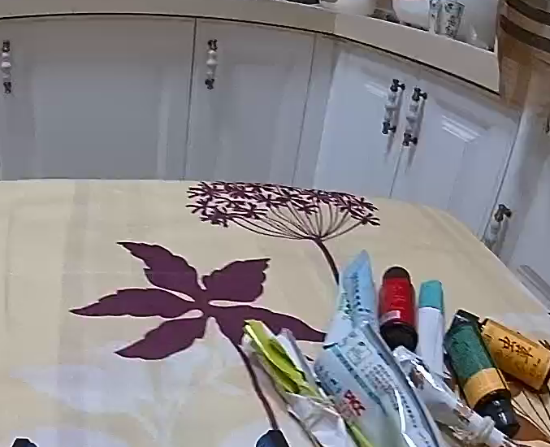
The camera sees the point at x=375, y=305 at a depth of 0.262 m.
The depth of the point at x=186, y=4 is 0.996 m.
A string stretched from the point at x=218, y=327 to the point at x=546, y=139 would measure 0.648 m.
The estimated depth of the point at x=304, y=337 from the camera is 0.266 m.
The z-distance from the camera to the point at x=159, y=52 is 1.040 m.
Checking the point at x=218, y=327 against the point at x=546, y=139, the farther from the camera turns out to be the point at x=546, y=139.
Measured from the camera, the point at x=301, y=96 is 1.225 m away.
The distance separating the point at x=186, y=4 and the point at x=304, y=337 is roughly 0.925 m.
